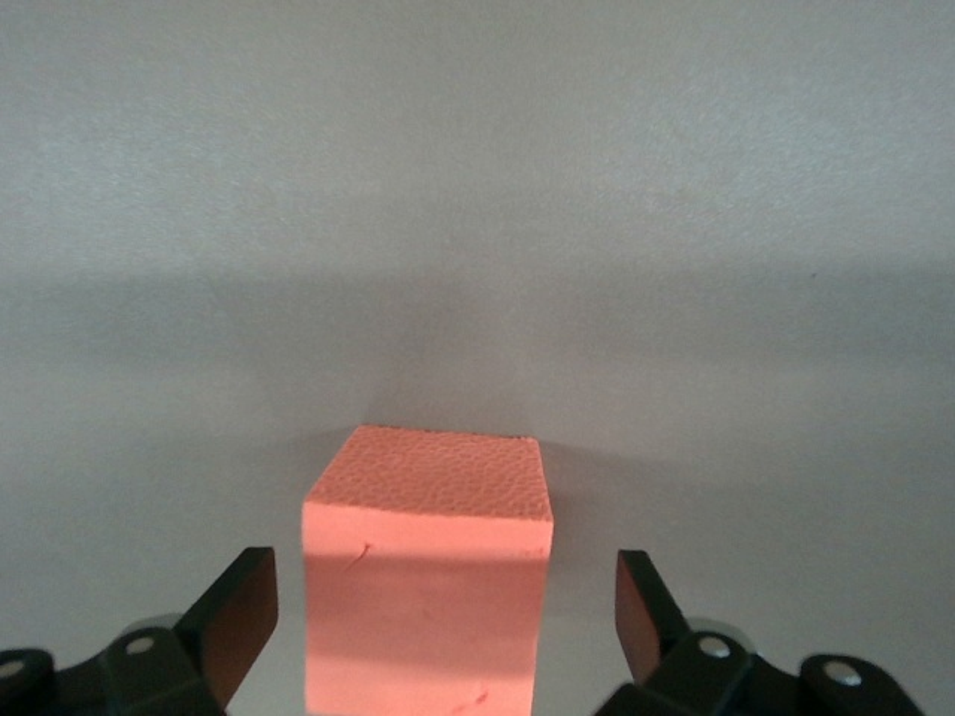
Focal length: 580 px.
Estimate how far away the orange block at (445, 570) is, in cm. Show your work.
Physical size ≈ 5.7 cm
Edge pixels: (306, 570), (545, 570)
Apparent size = 545 - 306 = 239 px
Distance = focal length * physical size / apparent size = 580 * 5.7 / 239 = 13.8 cm
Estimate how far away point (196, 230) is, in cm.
17.9
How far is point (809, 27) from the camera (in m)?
0.161
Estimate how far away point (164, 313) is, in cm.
18.5
